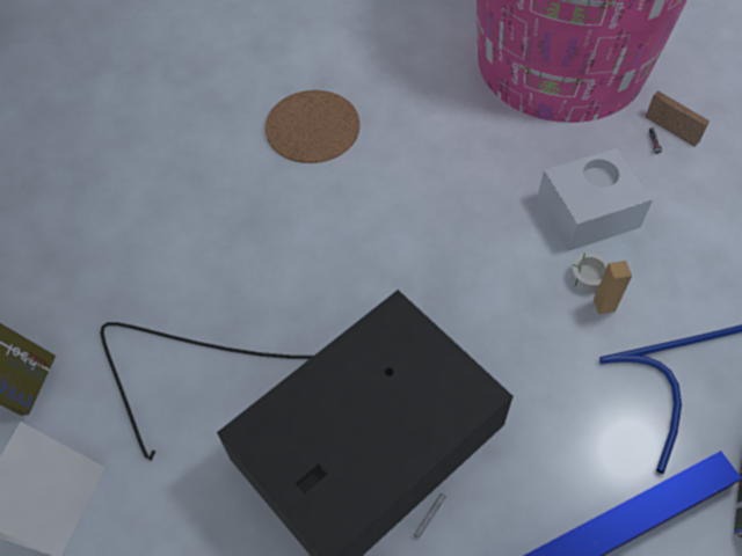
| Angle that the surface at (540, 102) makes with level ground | 84° |
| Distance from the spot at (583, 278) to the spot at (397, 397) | 8.4 inches |
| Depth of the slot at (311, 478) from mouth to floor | 0.3 inches |
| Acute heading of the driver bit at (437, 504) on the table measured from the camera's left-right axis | 55° |
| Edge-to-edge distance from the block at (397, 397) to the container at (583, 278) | 5.5 inches |
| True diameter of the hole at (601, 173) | 1.3 inches |
